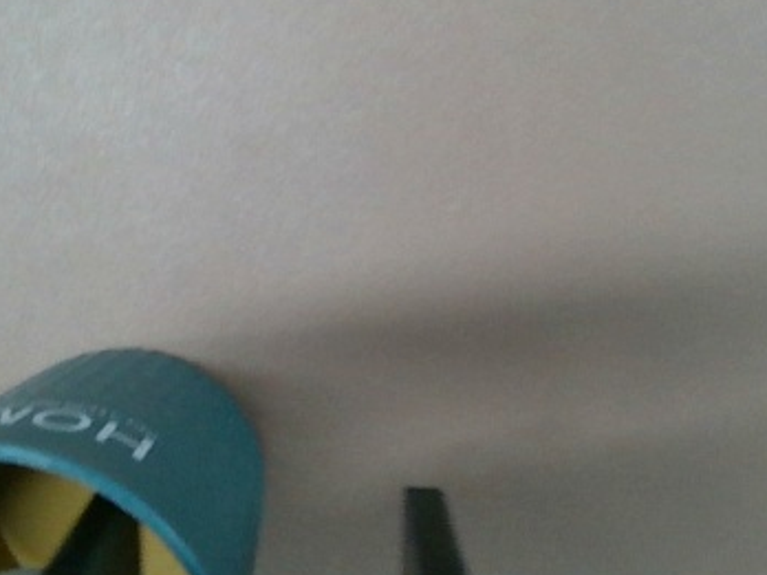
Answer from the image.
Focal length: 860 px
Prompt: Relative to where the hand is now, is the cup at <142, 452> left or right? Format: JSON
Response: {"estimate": "left"}

